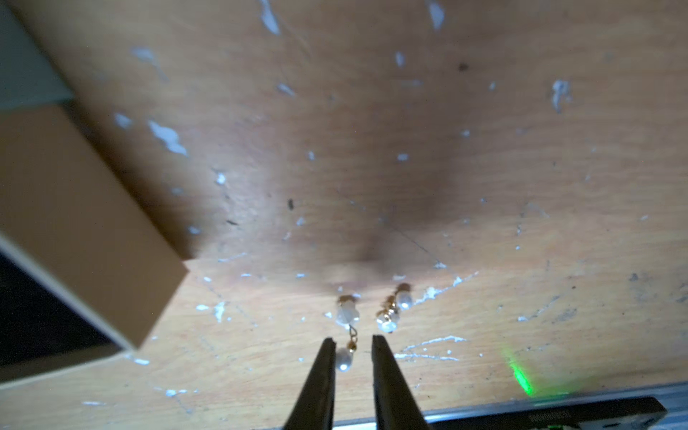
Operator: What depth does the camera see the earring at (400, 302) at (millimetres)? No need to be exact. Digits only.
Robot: 114
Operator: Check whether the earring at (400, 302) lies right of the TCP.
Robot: Yes
